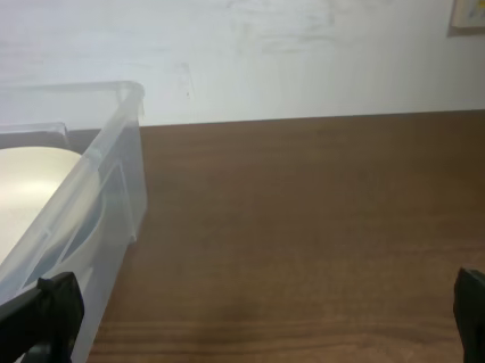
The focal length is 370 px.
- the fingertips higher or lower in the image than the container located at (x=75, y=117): lower
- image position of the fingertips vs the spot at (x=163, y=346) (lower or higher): higher
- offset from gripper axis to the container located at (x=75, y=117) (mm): left 197 / down 54
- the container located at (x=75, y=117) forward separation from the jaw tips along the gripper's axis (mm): 301
